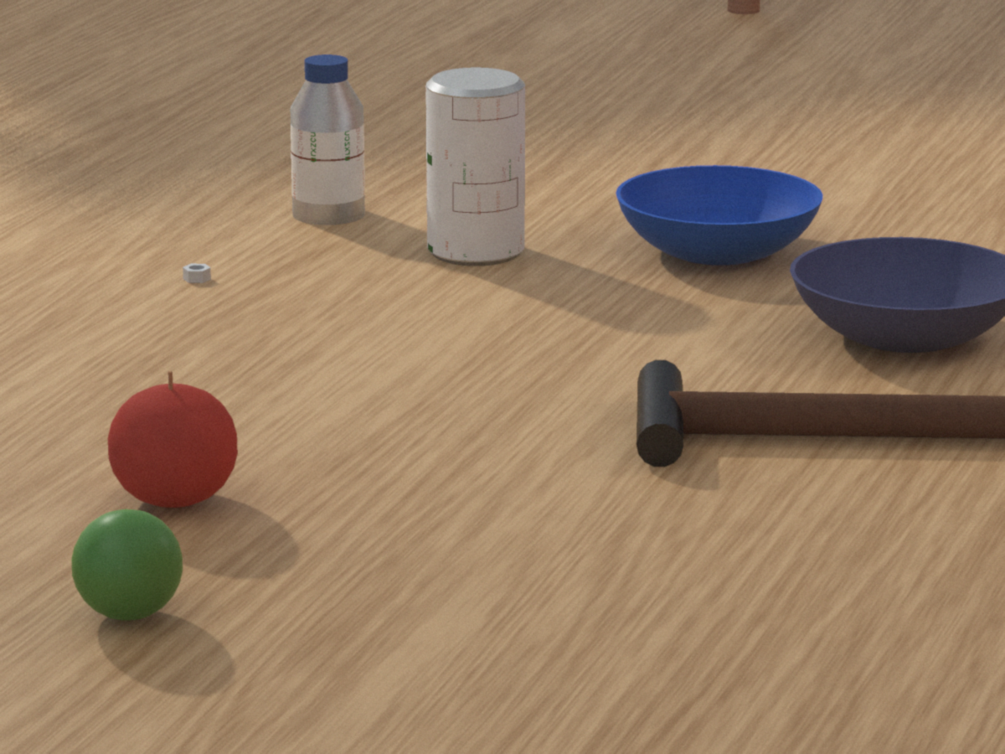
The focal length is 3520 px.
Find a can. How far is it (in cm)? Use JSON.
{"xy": [476, 166], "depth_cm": 233.1}
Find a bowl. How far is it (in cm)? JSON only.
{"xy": [904, 285], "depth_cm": 227.0}
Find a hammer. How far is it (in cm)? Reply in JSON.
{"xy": [798, 414], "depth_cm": 203.7}
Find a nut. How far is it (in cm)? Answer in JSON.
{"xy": [197, 273], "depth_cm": 232.1}
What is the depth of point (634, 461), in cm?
201.4
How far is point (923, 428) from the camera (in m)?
2.036
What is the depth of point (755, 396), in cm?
204.3
